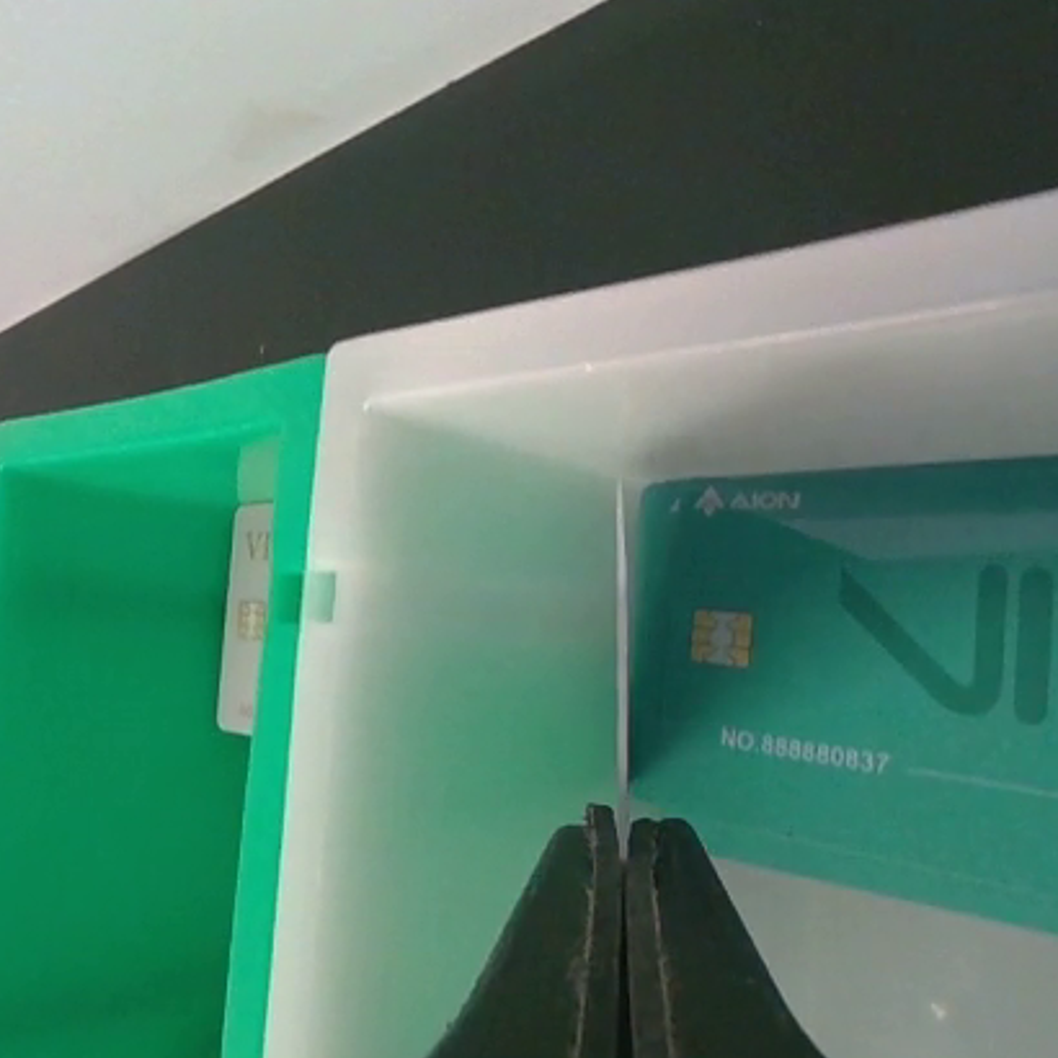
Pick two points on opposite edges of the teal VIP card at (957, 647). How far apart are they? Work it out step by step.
Real size ≈ 6.0 cm
Edges: (956, 465), (960, 909)
Size in pixels = sqrt((960 - 956)^2 + (909 - 465)^2) = 444 px
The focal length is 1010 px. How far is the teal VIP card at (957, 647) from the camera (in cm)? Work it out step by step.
Depth = focal length * real size / size in pixels = 1010 * 6.0 / 444 = 13.6 cm
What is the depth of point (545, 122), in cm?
23.0
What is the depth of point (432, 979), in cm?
13.9
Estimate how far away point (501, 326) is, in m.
0.12
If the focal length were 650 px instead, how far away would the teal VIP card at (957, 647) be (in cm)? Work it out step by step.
Depth = focal length * real size / size in pixels = 650 * 6.0 / 444 = 8.8 cm
